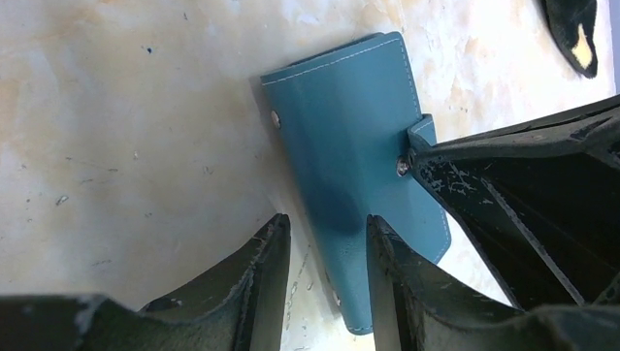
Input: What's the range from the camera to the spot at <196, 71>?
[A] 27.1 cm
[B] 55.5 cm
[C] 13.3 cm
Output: C
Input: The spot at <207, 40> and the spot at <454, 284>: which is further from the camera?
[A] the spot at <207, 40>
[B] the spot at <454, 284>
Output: A
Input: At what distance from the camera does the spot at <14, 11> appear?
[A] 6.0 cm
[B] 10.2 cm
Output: B
